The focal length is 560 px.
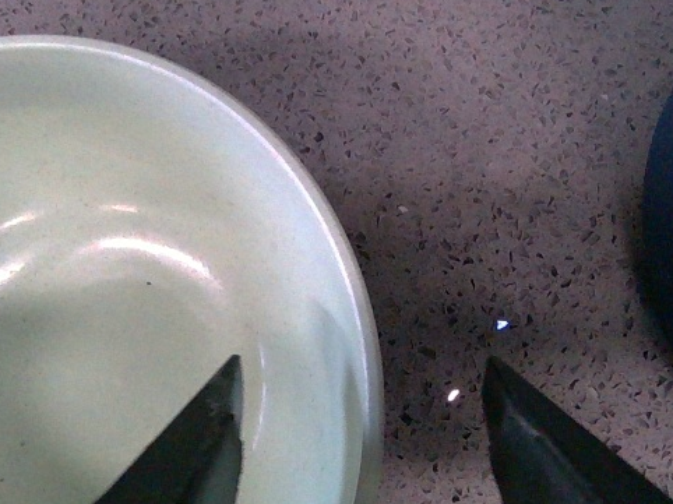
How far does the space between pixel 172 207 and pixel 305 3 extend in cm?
7.4

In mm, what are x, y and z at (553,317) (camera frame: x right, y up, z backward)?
(55, -17, -143)

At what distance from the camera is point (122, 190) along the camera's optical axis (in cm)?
13.4

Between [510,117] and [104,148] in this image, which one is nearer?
[104,148]

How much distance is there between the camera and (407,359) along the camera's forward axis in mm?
142

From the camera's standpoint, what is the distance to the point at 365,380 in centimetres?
8.6

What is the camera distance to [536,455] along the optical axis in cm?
8.2

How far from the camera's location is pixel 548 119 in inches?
6.00

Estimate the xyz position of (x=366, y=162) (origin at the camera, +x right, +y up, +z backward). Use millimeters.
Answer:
(8, 24, -152)

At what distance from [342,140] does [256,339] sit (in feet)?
0.194

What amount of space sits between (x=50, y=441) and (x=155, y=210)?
0.221ft

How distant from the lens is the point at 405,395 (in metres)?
0.141

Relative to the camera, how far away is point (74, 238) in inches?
5.55

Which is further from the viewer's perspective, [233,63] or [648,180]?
[233,63]

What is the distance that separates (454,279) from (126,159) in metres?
0.086

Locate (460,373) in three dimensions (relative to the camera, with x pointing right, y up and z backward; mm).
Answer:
(31, -30, -141)

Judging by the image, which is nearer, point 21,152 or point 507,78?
point 21,152

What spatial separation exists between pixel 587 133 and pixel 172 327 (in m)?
0.121

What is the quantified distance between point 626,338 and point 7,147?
154mm

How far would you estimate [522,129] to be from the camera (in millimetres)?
152

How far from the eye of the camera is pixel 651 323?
5.60 inches
